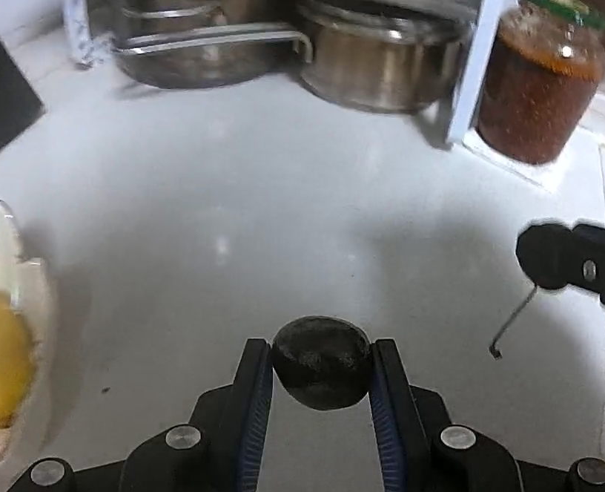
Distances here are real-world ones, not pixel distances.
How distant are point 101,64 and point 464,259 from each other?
16.59 inches

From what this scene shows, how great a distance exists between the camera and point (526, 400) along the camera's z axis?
0.211 m

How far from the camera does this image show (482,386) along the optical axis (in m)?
0.216

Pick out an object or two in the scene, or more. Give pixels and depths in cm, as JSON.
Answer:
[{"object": "fruit bowl", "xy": [7, 246], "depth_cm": 18.9}, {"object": "white counter", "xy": [251, 208], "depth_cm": 29.8}]

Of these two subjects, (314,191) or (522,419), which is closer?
(522,419)

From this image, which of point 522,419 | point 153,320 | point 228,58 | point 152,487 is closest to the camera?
point 152,487

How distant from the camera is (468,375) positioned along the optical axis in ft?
0.726

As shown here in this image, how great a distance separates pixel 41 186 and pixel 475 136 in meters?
0.363

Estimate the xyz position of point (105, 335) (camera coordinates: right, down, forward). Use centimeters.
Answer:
(-10.5, 4.7, 22.3)

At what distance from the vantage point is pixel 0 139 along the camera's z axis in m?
0.321

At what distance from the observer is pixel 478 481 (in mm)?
64

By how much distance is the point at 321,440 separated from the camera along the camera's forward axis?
195 millimetres

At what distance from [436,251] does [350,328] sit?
18.1 cm

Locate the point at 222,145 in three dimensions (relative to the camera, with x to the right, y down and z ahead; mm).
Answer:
(-62, -78, 346)

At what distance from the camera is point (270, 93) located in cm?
40.8

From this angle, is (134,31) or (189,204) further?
(134,31)

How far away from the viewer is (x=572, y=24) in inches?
10.44

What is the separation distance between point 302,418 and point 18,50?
45.5 centimetres
